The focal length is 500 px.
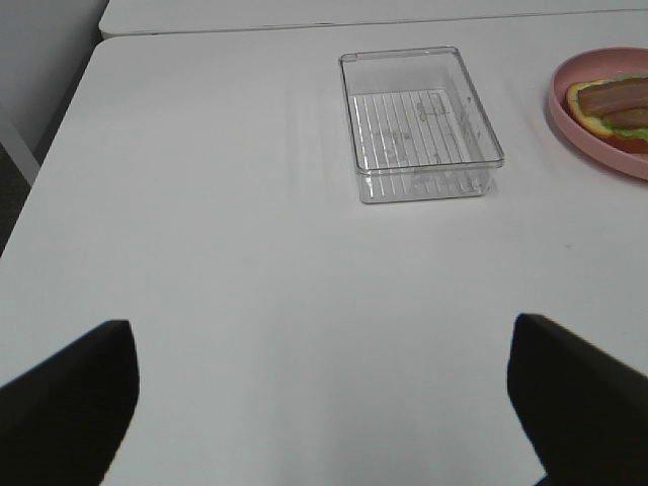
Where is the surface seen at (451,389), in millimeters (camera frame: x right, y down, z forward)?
(92, 121, 360)

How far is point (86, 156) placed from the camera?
53.6cm

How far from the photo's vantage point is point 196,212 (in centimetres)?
47.9

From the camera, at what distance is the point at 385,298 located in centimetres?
41.1

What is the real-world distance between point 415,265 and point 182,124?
312 mm

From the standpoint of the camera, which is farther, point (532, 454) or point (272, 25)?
point (272, 25)

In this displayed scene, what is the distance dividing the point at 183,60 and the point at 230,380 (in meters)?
0.45

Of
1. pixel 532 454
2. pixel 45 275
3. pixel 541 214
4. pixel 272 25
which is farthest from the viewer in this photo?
pixel 272 25

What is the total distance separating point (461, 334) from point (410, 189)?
148 mm

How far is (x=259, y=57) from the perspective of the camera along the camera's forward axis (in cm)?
65.2

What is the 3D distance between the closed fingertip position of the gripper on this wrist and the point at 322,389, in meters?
0.26

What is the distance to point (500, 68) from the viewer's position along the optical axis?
62.0 centimetres

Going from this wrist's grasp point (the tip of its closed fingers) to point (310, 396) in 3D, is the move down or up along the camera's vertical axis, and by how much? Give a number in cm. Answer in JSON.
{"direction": "down", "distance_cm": 9.4}

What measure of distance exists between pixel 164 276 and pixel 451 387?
0.818ft

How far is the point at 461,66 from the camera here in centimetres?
53.9

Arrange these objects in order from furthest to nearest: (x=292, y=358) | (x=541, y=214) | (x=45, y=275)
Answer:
(x=541, y=214) > (x=45, y=275) > (x=292, y=358)

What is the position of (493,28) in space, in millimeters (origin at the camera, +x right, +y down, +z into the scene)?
(231, -259, 680)

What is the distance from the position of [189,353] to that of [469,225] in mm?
267

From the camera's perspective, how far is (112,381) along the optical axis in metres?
0.11

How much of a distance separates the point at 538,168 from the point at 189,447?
0.40m

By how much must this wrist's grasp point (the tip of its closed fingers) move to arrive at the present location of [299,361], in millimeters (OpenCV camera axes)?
(-17, 75, 256)

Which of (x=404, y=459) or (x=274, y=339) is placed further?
(x=274, y=339)

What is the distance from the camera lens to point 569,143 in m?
0.53

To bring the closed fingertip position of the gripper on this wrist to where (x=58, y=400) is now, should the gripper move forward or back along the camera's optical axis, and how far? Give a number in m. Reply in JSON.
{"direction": "back", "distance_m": 0.034}

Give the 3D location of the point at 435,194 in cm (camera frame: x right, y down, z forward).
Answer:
(10.9, -2.5, 48.0)

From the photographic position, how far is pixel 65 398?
3.52 inches

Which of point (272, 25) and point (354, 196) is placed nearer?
point (354, 196)
